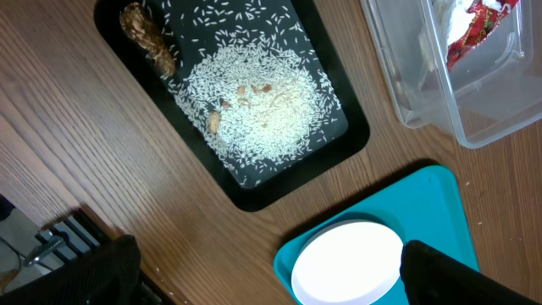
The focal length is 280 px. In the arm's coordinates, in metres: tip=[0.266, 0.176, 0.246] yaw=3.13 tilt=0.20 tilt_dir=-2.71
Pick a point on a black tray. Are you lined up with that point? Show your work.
Black tray: at (251, 199)
Where the gripper would land: (234, 106)
Offset right in the picture ≈ 0.016 m
Offset up in the picture ≈ -0.123 m
Picture right, in the arm's axes = (cos(yaw), sin(yaw)) = (cos(3.13), sin(3.13)) = (-1.000, 0.012)
Picture up, in the arm's axes = (-sin(yaw), cos(yaw)) = (-0.012, -1.000)
Move = offset right · picture right + offset up · picture up = 0.016 · (-1.000, 0.012) + (-0.123) · (-0.012, -1.000) = (-0.015, 0.123) m
Goal = tip + move = (0.266, 0.176) + (-0.015, 0.123) = (0.251, 0.299) m
Distance to move = √((-0.015)² + 0.123²) = 0.124 m
Lined up (within 0.02 m)? 0.124 ≥ 0.02, so no
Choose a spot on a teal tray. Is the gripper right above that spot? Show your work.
Teal tray: at (417, 206)
Where the gripper would land: (234, 106)
Offset right in the picture ≈ 0.279 m
Offset up in the picture ≈ -0.166 m
Picture right, in the arm's axes = (cos(yaw), sin(yaw)) = (cos(3.13), sin(3.13)) = (-1.000, 0.012)
Picture up, in the arm's axes = (-sin(yaw), cos(yaw)) = (-0.012, -1.000)
Move = offset right · picture right + offset up · picture up = 0.279 · (-1.000, 0.012) + (-0.166) · (-0.012, -1.000) = (-0.277, 0.169) m
Goal = tip + move = (0.266, 0.176) + (-0.277, 0.169) = (-0.011, 0.345) m
Distance to move = √((-0.277)² + 0.169²) = 0.324 m
Lined up (within 0.02 m)? 0.324 ≥ 0.02, so no
